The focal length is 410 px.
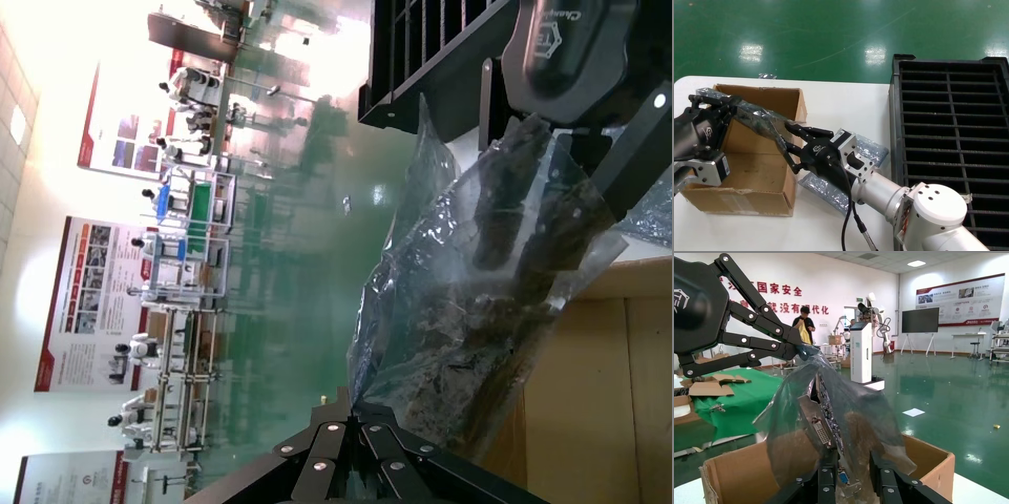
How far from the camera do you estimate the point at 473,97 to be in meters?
0.539

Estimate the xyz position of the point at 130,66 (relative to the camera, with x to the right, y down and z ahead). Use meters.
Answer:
(-3.347, -3.048, 6.744)

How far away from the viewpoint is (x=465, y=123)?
605 mm

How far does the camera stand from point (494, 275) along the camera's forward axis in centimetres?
14.2

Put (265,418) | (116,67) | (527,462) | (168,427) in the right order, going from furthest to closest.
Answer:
(116,67), (168,427), (265,418), (527,462)

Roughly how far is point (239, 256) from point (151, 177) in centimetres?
224.3

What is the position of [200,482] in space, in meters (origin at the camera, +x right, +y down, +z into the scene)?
(-2.039, 3.583, 6.297)

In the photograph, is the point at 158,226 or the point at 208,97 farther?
the point at 158,226

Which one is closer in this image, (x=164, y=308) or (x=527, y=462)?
(x=527, y=462)

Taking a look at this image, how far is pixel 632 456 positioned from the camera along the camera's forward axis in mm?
376

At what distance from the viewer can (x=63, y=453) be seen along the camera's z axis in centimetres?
600.7

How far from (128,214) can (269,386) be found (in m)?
4.194

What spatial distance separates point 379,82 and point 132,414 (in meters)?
6.786

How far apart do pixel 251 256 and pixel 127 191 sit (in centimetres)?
284.2

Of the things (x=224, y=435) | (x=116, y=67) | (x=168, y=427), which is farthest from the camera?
(x=116, y=67)

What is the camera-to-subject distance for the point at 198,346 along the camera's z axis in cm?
592.4

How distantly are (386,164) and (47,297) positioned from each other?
5.999 metres

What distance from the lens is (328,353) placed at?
294.2 centimetres

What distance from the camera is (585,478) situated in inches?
16.16

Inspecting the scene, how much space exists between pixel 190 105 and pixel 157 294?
283.5cm

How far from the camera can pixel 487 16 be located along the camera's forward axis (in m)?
0.402

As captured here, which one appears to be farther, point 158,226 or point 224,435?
point 158,226

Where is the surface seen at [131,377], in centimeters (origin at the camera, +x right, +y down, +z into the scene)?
(-319.1, 201.7, 647.9)
